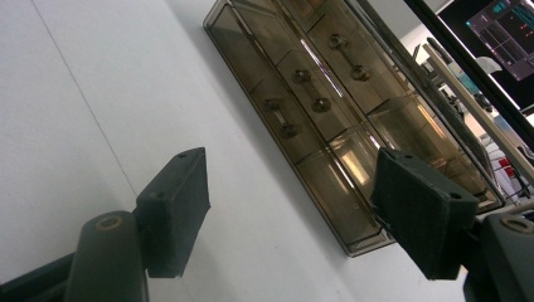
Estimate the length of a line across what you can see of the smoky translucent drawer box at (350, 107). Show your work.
True size: about 10.1 cm
Edges: (282, 151), (405, 73)
Apparent size = sqrt((405 - 282)^2 + (151 - 73)^2) = 146 px
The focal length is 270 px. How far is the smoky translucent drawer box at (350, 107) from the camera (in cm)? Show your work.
Depth = focal length * true size / apparent size = 270 * 10.1 / 146 = 18.7 cm
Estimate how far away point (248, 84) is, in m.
0.228
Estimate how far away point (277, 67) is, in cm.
21.0
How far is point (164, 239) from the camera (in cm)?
6.9
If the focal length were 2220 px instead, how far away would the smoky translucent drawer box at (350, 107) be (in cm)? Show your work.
Depth = focal length * true size / apparent size = 2220 * 10.1 / 146 = 153.6 cm
